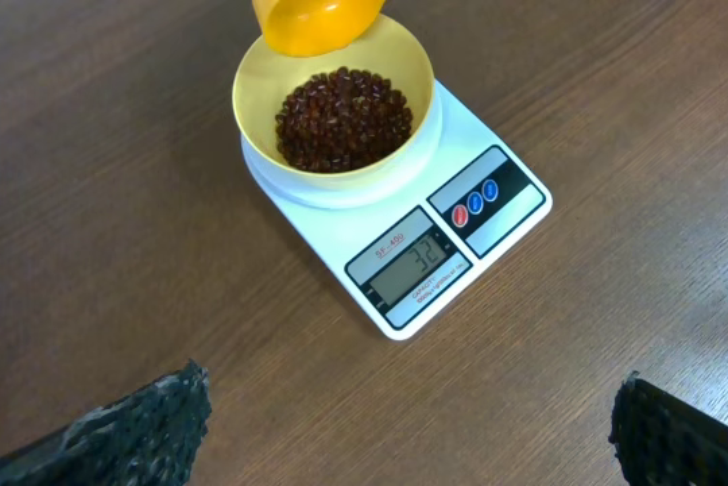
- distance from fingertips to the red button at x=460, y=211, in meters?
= 0.218
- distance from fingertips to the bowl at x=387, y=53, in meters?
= 0.252
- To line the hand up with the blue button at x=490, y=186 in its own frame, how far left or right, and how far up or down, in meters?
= 0.052 to the right / 0.028 down
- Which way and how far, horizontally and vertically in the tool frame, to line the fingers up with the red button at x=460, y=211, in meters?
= 0.030 to the right / 0.041 down
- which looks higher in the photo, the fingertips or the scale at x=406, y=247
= the scale at x=406, y=247
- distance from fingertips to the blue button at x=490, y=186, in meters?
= 0.232
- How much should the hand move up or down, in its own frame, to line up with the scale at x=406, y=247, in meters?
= 0.059 down
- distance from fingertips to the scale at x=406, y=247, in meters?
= 0.202
